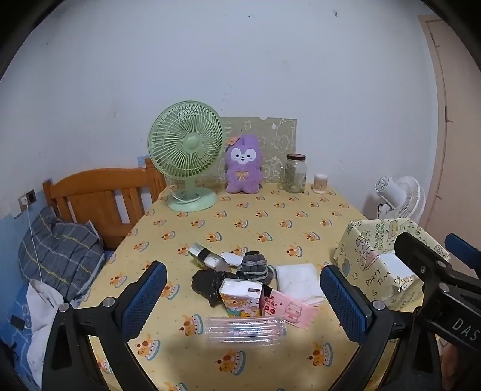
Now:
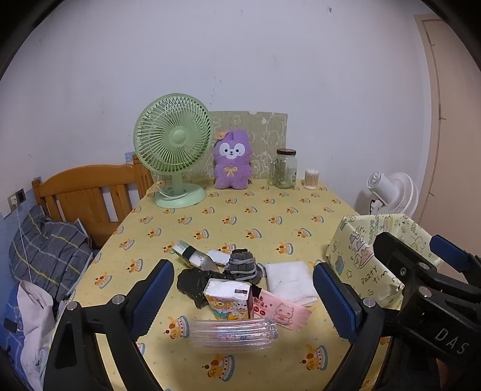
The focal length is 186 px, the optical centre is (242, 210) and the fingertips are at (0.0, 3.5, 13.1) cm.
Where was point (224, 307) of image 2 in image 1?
[237, 305]
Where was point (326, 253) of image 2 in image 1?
[334, 256]
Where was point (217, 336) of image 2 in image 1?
[229, 333]
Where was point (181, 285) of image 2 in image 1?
[195, 285]
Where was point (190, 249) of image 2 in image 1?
[205, 251]
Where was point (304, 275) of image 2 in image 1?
[312, 277]
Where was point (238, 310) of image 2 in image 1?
[250, 308]
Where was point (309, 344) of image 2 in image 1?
[316, 342]
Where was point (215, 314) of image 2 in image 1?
[228, 312]
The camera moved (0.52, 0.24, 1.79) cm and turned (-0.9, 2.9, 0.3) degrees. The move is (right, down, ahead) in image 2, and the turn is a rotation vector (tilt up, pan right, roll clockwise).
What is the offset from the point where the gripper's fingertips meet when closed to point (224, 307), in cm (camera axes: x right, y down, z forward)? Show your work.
Same point in image 1: (237, 305)
Lens distortion: too large to triangulate
Depth ≈ 19.6 cm
Right of the camera ≈ -2.1 cm
Down from the camera ≈ 11.4 cm
From the fingertips = (right, down, depth) − fingertips = (-2.1, 11.4, 19.6) − (0.0, 3.5, 13.1) = (-2.1, 7.9, 6.5) cm
Between the fingers? no
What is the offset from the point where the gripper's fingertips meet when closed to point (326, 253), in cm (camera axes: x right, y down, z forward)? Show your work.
Same point in image 1: (334, 256)
Lens distortion: too large to triangulate
Depth ≈ 32.8 cm
Right of the camera ≈ 16.4 cm
Down from the camera ≈ 8.5 cm
From the fingertips = (right, down, depth) − fingertips = (16.4, 8.5, 32.8) − (0.0, 3.5, 13.1) = (16.4, 5.0, 19.7) cm
Between the fingers? no
